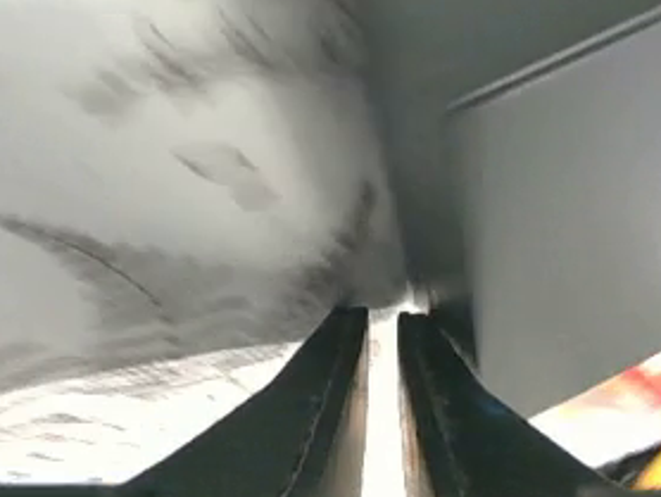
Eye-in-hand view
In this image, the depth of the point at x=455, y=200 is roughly 77 mm.
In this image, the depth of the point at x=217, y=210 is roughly 108 mm.
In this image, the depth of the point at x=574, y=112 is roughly 70 mm.
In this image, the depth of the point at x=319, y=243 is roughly 125 mm.
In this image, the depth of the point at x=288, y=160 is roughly 105 mm.
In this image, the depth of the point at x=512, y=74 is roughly 64 mm.
